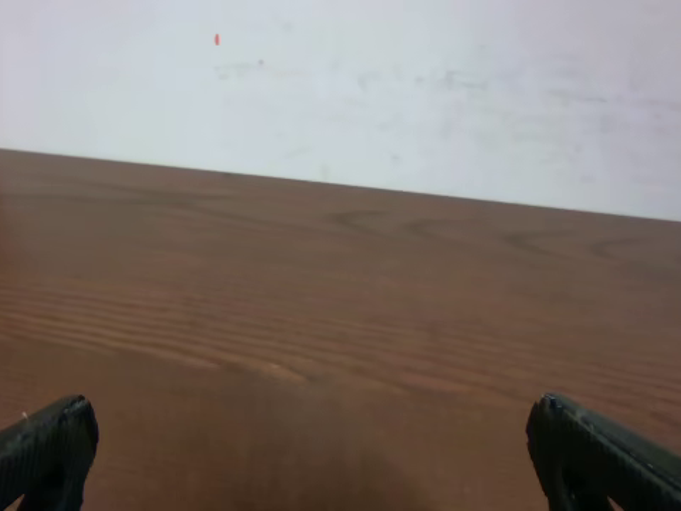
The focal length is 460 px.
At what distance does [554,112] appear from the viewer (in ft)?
1.830

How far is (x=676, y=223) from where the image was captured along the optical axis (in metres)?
0.606

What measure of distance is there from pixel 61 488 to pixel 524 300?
0.414 m

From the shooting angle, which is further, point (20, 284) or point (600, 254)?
point (600, 254)

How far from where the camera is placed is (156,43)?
1.782 feet

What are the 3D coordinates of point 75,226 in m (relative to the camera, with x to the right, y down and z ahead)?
(-0.279, -0.031, 0.469)

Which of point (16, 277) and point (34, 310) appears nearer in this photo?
point (34, 310)

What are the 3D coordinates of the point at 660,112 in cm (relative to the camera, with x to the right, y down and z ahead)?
(37.0, -16.5, 55.0)

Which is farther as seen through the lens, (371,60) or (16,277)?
(371,60)

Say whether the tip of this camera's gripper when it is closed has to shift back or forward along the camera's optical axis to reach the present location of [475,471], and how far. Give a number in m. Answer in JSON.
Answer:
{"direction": "forward", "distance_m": 0.180}

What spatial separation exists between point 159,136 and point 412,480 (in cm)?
52.6

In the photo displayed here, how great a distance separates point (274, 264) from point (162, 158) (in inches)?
11.43

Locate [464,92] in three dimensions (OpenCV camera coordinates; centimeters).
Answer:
(14.6, -19.2, 55.2)

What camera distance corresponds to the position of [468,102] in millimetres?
558

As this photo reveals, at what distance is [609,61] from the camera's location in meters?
0.526

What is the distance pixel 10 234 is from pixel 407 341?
1.313ft

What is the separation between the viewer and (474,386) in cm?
33.3

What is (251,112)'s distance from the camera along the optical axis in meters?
0.579

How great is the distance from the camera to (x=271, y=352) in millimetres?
341

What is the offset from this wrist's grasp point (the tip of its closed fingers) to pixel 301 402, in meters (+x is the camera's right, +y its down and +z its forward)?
(-0.020, 0.064, 0.211)

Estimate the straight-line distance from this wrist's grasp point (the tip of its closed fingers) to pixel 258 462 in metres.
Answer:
0.195

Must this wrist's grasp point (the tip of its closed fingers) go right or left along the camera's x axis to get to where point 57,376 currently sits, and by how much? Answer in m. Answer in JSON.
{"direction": "left", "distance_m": 0.186}

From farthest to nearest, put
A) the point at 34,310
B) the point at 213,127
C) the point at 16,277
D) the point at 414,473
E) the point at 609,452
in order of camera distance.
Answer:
the point at 213,127, the point at 16,277, the point at 34,310, the point at 414,473, the point at 609,452

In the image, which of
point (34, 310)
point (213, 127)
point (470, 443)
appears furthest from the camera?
point (213, 127)

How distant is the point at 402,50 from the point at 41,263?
44.0 cm

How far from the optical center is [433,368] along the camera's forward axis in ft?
1.130

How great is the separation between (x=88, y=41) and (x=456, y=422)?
58.8 cm
